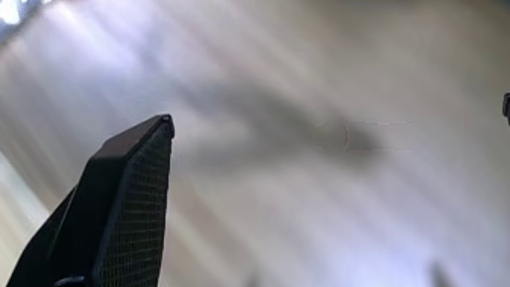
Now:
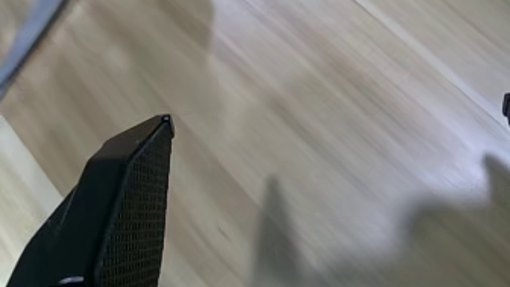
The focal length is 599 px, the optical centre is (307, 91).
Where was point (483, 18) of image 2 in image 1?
[333, 39]
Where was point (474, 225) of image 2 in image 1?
[326, 169]
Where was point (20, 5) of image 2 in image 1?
out of view
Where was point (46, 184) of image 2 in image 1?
[1, 156]
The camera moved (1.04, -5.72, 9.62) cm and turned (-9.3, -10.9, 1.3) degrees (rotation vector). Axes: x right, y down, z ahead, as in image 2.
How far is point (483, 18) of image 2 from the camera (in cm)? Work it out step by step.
Match in image 1: (333, 39)
Lens distortion: small
Corrected for the turn = (333, 39) rotated by (9.3, 10.9, -1.3) degrees = (450, -66)
Disparity in y = -66 − 18 = -84 px
Pixels from centre = -66 − 91 = -157 px
Depth = (focal length × move down − pixels from centre × move ahead) / disparity = (599 × (-5.72) − (-157) × 9.62) / (-84) = (-3426.28 − (-1510.34)) / (-84) = -1915.94 / (-84) = 22.8 cm
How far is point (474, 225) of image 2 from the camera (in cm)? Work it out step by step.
Match in image 1: (326, 169)
Lens distortion: small
Corrected for the turn = (326, 169) rotated by (9.3, 10.9, -1.3) degrees = (443, 70)
Disparity in y = 70 − 225 = -155 px
Pixels from centre = 70 − 91 = -21 px
Depth = (focal length × move down − pixels from centre × move ahead) / disparity = (599 × (-5.72) − (-21) × 9.62) / (-155) = (-3426.28 − (-202.02)) / (-155) = -3224.26 / (-155) = 20.8 cm
